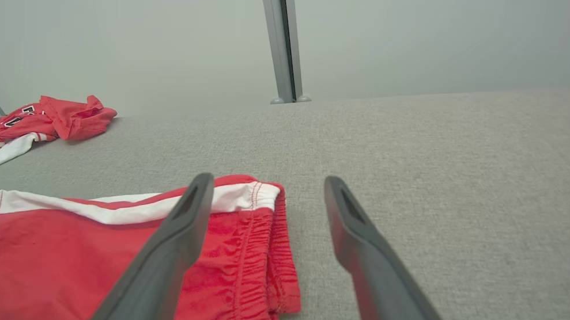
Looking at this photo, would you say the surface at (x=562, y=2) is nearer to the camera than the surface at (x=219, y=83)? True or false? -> true
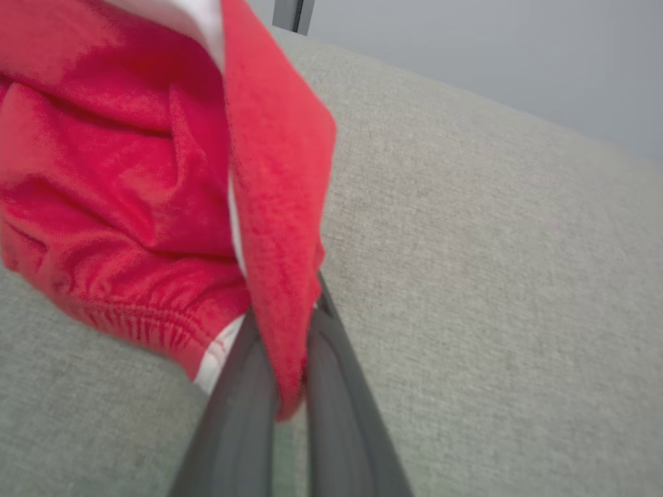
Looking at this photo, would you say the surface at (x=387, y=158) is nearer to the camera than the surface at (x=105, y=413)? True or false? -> false
